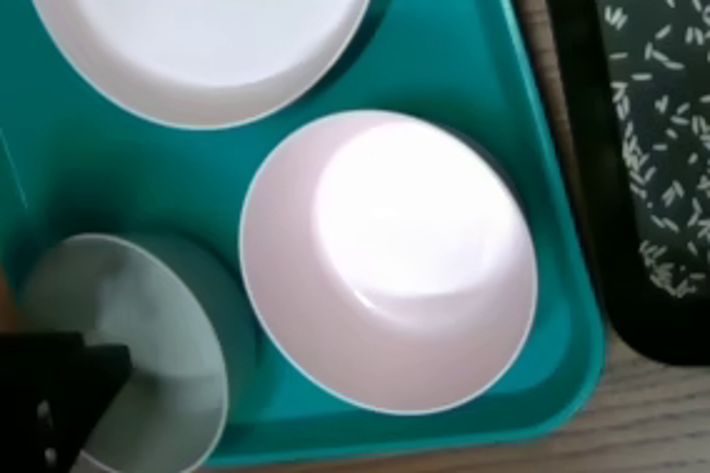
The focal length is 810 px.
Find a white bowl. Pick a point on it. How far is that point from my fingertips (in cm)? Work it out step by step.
Where the fingertips would meet: at (366, 432), depth ≈ 9.5 cm
White bowl: at (388, 254), depth ≈ 34.9 cm
Forward = object depth - fingertip depth = 34.9 - 9.5 = 25.4 cm
Right of the fingertips ≈ 0.9 cm
Down from the fingertips ≈ 1.7 cm
Total distance = sqrt(forward^2 + right^2 + down^2) = sqrt(25.4^2 + 0.9^2 + 1.7^2) = 25.5 cm
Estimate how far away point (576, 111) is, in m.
0.306
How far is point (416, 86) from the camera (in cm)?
33.6
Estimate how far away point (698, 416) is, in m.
0.319
